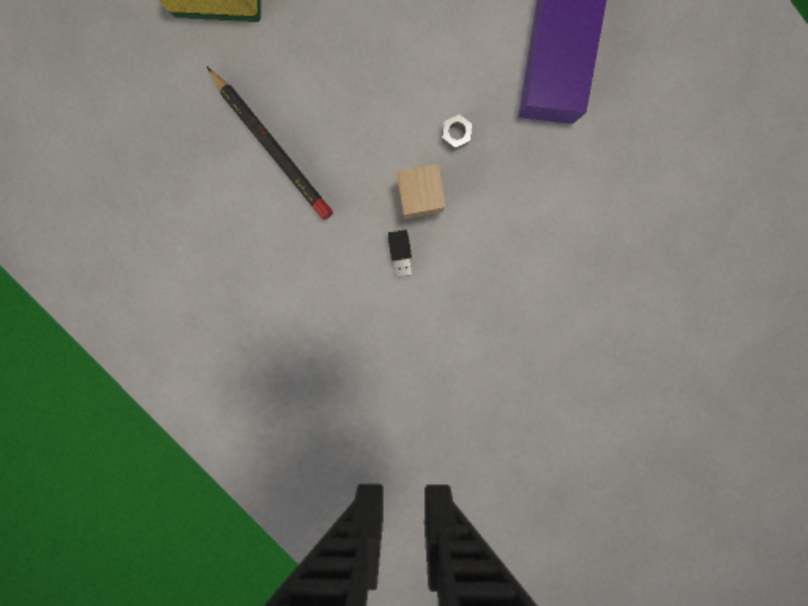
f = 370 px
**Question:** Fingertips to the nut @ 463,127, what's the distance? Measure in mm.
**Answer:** Approximately 247 millimeters.

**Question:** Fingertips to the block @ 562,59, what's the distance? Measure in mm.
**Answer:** Approximately 279 millimeters.

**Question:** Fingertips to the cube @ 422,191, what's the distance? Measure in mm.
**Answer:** Approximately 195 millimeters.

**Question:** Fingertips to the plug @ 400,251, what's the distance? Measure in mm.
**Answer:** Approximately 192 millimeters.

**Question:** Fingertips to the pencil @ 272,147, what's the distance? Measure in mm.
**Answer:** Approximately 252 millimeters.

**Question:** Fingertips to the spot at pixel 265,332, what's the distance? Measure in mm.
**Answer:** Approximately 219 millimeters.

